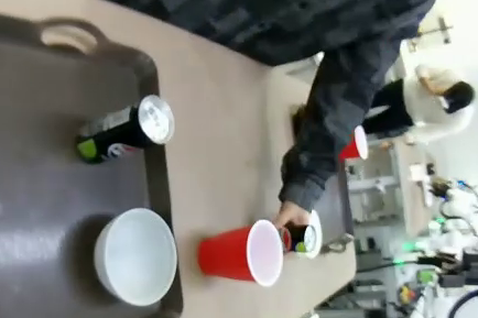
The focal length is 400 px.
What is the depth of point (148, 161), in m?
0.564
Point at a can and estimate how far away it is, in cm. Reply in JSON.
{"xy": [134, 128], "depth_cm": 40.9}
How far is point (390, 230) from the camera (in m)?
2.584
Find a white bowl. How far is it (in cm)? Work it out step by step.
Location: (134, 250)
Edge pixels: (136, 208), (136, 305)
Size in the image = 305 - 208 = 97 px
Physical size ~ 11.8 cm
Distance from the camera = focal length * physical size / size in the image = 400 * 11.8 / 97 = 48.7 cm
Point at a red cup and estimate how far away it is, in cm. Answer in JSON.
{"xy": [245, 254], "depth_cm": 56.4}
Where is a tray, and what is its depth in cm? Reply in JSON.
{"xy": [41, 205], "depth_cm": 42.3}
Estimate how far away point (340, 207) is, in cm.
116.9
